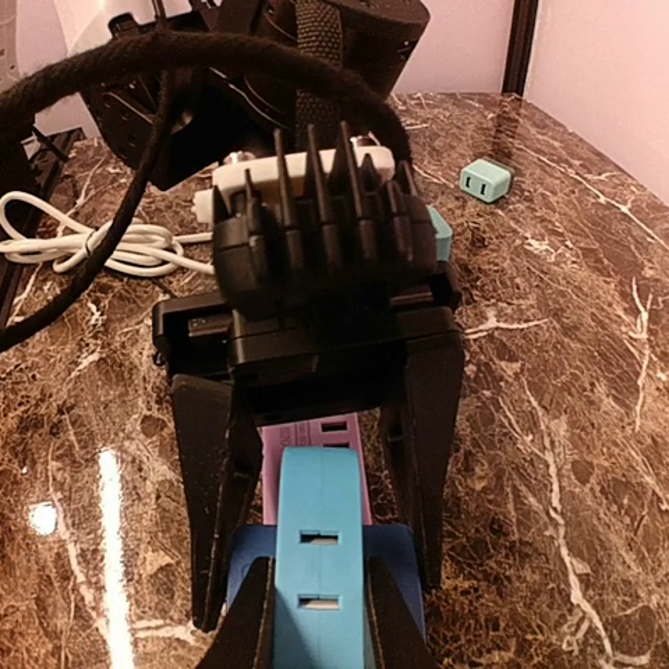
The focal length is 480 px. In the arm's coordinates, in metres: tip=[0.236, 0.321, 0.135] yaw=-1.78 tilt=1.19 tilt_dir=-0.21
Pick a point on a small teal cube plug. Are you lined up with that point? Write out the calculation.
Small teal cube plug: at (487, 180)
Spot straight below the gripper: (318, 578)
Error right in the picture ≈ 0.162 m
Error up in the picture ≈ 0.371 m
Picture right, in the arm's axes = (cos(yaw), sin(yaw)) = (cos(-1.78), sin(-1.78)) = (-0.208, -0.978)
Picture up, in the arm's axes = (-sin(yaw), cos(yaw)) = (0.978, -0.208)
Move = error right × picture right + error up × picture up = 0.162 × (-0.208, -0.978) + 0.371 × (0.978, -0.208) = (0.329, -0.236) m
New position = tip + move = (0.236, 0.321) + (0.329, -0.236) = (0.565, 0.085) m
Length of the move = √(0.329² + (-0.236)²) = 0.405 m
Lined up (within 0.02 m)? 0.405 ≥ 0.02, so no
